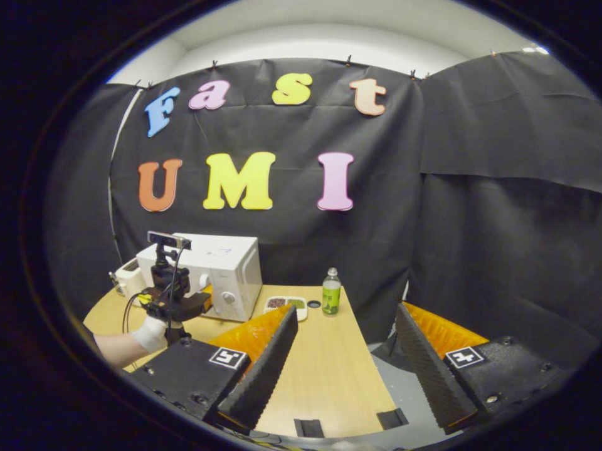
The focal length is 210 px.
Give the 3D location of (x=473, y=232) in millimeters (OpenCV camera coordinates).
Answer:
(653, 27, 557)

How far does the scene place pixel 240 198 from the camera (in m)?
0.960

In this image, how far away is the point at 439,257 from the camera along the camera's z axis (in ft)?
2.511

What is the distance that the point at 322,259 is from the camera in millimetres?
1014

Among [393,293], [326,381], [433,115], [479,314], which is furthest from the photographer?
[393,293]

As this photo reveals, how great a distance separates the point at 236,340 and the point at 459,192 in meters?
0.901

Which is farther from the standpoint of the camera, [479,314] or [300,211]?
[300,211]

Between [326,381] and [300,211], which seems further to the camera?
[300,211]

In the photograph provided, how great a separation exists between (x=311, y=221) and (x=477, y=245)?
0.753 meters

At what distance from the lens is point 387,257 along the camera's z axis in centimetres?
100.6

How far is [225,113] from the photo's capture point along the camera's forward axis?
0.840 metres

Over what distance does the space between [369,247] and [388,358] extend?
102.5cm

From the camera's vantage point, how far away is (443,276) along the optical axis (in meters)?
0.724

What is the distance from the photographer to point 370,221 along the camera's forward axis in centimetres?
97.0

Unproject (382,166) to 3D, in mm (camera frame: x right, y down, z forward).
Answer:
(400, -342, 907)

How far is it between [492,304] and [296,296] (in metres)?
0.805

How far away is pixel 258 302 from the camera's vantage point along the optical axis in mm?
753

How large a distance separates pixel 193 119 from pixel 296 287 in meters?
1.104

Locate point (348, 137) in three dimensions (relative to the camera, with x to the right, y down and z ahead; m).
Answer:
(0.218, -0.498, 0.882)

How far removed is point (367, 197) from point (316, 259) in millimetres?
441

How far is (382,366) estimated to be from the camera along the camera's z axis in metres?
1.006

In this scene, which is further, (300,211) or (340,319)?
(300,211)

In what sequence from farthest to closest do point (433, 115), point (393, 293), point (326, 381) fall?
1. point (393, 293)
2. point (433, 115)
3. point (326, 381)
